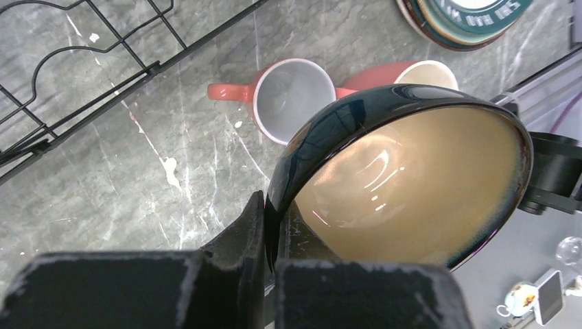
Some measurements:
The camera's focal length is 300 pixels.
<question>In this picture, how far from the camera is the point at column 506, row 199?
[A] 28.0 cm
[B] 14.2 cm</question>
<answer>B</answer>
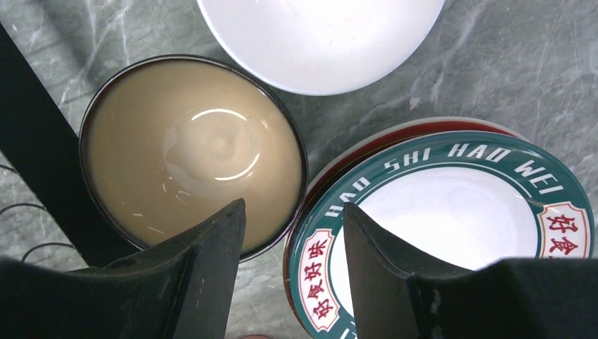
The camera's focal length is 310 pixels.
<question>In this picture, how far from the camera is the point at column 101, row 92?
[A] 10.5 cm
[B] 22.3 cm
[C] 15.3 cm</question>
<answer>C</answer>
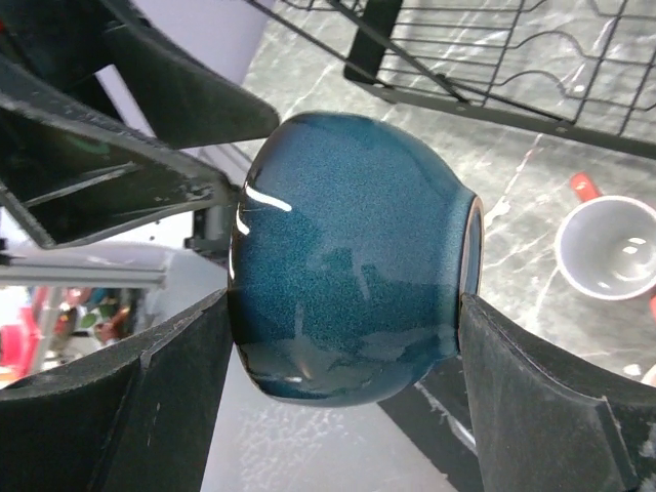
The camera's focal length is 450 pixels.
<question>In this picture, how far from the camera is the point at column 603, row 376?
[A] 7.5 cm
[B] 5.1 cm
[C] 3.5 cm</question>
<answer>A</answer>
